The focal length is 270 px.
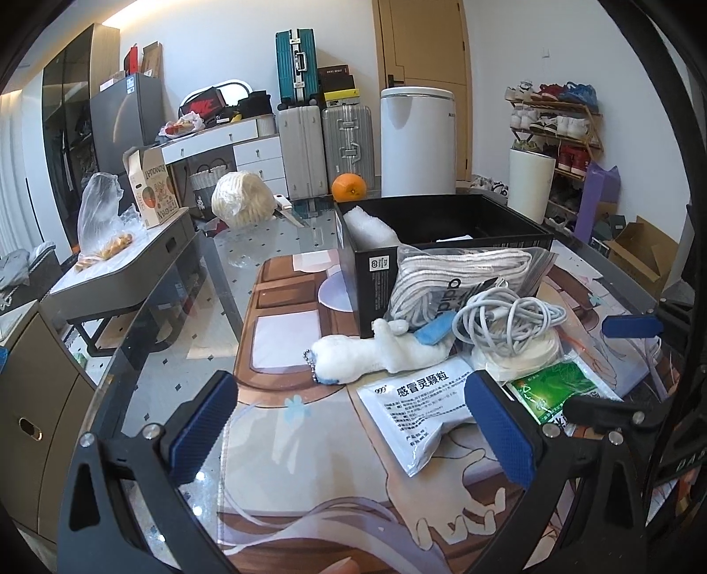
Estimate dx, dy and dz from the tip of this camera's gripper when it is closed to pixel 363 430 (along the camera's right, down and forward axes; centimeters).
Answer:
(0.7, 4.5, 1.4)

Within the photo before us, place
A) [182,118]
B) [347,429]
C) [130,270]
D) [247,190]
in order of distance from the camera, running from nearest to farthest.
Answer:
[347,429] → [247,190] → [130,270] → [182,118]

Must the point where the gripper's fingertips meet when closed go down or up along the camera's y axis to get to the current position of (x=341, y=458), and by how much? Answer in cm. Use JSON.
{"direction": "down", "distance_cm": 5.6}

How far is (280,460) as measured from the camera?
0.423ft

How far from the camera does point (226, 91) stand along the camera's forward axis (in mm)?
1580

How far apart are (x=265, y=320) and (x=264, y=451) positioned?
0.12 metres

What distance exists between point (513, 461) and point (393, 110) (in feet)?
1.52

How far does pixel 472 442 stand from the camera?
129 millimetres

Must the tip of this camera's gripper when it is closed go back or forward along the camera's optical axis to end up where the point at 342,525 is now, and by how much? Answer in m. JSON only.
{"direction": "back", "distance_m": 0.033}

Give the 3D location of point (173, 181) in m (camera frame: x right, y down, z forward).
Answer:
(-1.391, -0.873, 1.651)

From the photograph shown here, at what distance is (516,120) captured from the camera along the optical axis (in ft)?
4.17

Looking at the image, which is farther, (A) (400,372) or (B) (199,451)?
(A) (400,372)

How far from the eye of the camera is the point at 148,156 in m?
0.75

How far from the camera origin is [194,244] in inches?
16.40

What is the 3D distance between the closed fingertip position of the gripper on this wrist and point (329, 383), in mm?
42

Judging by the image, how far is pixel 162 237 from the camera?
2.664 feet

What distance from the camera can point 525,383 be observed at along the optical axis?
146 millimetres

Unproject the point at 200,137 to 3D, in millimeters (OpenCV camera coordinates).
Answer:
(-1069, -1099, 1459)

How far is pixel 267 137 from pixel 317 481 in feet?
6.48

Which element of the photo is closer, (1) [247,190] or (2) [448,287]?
(2) [448,287]

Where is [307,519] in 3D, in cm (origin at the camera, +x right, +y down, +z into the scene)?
(-2.3, 11.3, 10.0)

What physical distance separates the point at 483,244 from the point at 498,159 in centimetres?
243.1

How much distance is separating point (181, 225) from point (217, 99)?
1.40 m

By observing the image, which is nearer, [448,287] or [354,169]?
[448,287]

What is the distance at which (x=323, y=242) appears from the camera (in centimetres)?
36.2

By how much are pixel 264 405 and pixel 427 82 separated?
2.70 metres

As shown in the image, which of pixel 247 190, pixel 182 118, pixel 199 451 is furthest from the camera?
pixel 182 118
